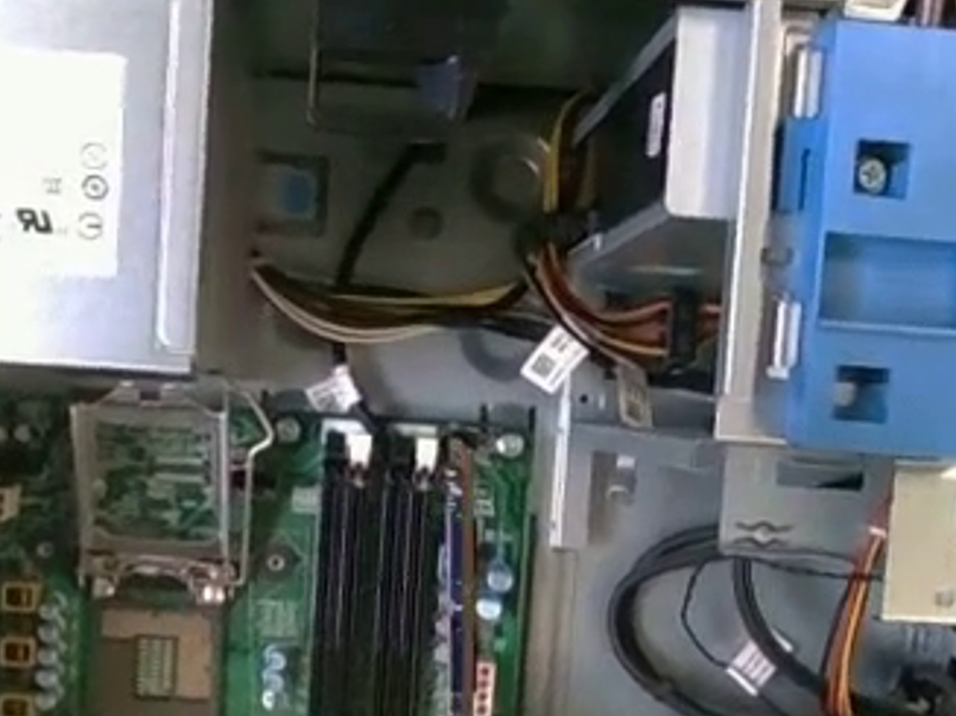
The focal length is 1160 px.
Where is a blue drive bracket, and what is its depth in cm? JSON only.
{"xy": [901, 168], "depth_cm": 22.2}
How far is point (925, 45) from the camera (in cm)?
21.7
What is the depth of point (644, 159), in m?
0.25
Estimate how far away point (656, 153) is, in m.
0.24
